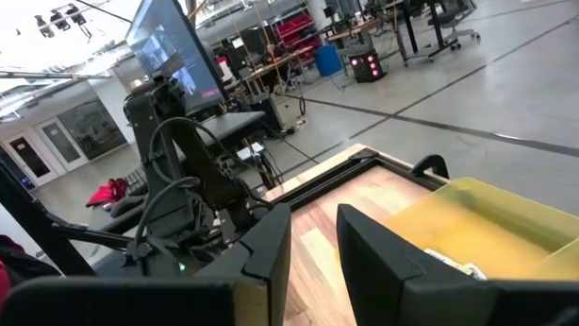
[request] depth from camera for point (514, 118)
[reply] 242 centimeters
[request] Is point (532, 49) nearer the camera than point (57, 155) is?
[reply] Yep
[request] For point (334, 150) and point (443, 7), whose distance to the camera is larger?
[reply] Point (443, 7)
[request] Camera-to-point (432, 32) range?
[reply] 569 centimeters
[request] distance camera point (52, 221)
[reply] 61 centimeters
